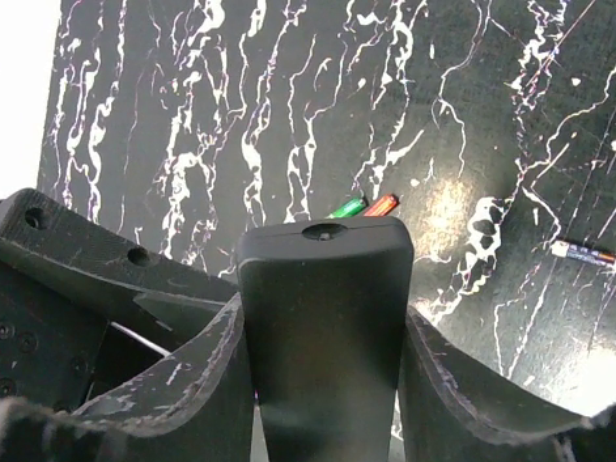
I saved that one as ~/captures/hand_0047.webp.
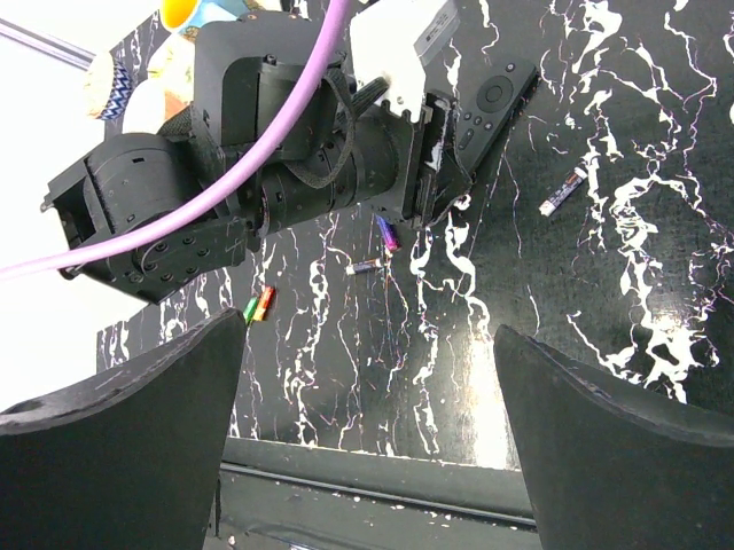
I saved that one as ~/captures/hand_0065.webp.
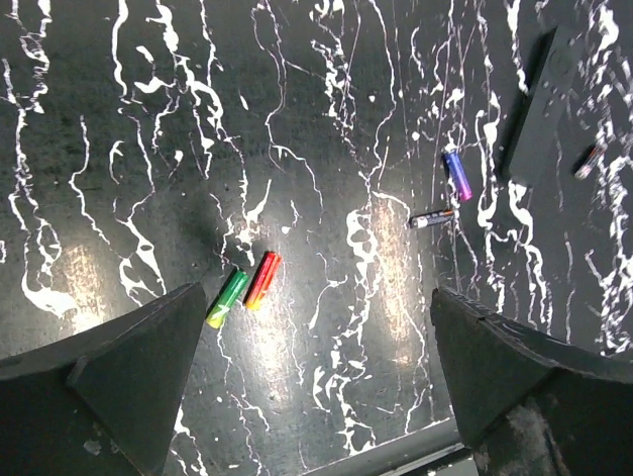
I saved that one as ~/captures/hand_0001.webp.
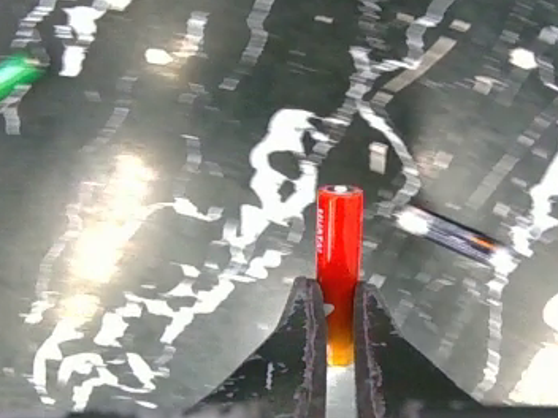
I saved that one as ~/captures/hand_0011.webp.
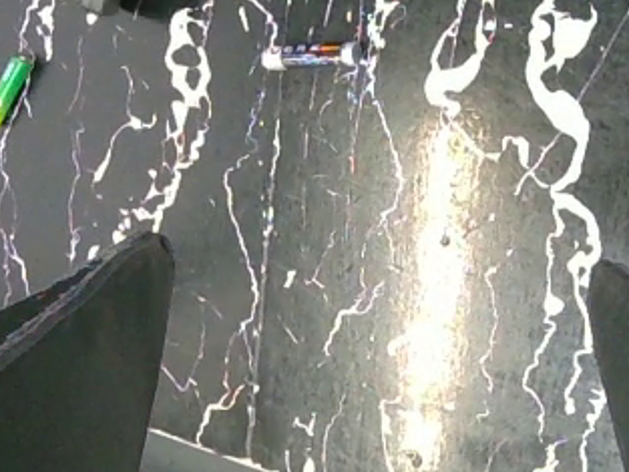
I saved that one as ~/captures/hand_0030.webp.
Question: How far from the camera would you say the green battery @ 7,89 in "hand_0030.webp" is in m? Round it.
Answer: 0.41 m.

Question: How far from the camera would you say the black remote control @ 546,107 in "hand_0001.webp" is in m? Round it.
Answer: 0.36 m.

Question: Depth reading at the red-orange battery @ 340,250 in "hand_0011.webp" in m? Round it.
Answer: 0.14 m.

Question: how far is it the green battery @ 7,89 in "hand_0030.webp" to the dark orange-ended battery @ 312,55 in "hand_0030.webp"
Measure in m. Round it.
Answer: 0.18 m.

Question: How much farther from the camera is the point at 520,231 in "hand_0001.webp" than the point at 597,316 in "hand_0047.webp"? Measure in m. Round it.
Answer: 0.06 m.

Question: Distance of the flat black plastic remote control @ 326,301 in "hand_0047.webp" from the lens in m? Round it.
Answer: 0.11 m.

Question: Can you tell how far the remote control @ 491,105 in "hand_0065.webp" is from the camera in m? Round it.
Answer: 0.39 m.

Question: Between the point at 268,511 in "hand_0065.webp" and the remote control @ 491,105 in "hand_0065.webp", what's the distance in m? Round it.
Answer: 0.49 m.

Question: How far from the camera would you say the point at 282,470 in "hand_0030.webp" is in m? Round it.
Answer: 0.36 m.

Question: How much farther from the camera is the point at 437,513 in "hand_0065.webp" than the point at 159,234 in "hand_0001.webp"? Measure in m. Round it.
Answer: 0.12 m.

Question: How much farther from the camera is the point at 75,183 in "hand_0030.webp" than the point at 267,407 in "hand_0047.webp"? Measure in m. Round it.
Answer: 0.29 m.

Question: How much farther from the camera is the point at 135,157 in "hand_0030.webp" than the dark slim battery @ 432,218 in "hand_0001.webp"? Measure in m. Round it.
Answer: 0.05 m.

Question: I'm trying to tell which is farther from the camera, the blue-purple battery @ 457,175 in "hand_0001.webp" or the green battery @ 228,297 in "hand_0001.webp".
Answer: The blue-purple battery.

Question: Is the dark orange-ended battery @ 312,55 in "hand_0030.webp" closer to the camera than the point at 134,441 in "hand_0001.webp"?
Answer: No.

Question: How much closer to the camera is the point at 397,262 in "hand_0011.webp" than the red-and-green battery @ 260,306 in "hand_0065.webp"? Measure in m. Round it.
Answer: 0.30 m.

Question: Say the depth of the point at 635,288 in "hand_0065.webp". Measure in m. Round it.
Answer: 0.32 m.

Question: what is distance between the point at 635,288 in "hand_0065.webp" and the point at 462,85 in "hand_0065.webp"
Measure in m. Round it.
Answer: 0.23 m.

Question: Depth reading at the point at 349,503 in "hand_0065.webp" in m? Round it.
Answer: 0.45 m.

